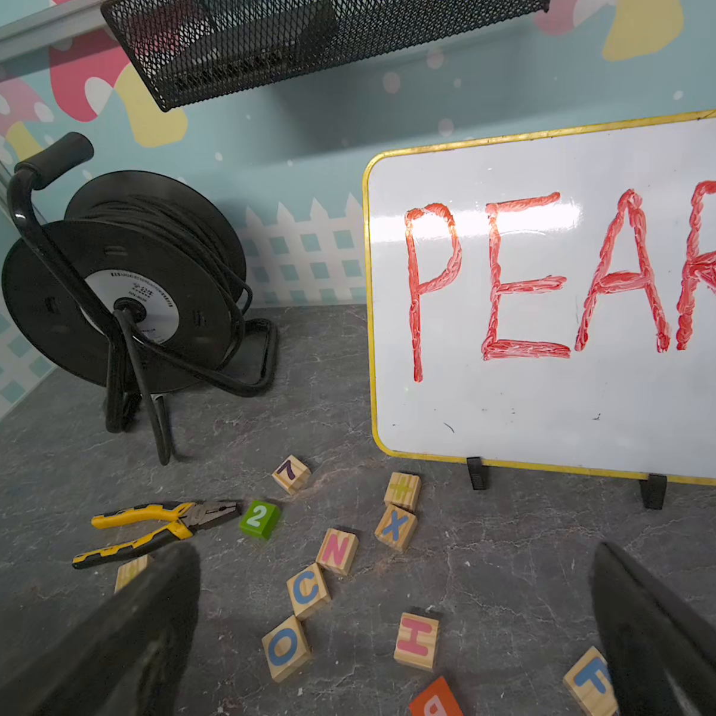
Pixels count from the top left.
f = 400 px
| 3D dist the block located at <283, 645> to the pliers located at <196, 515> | 16.8cm |
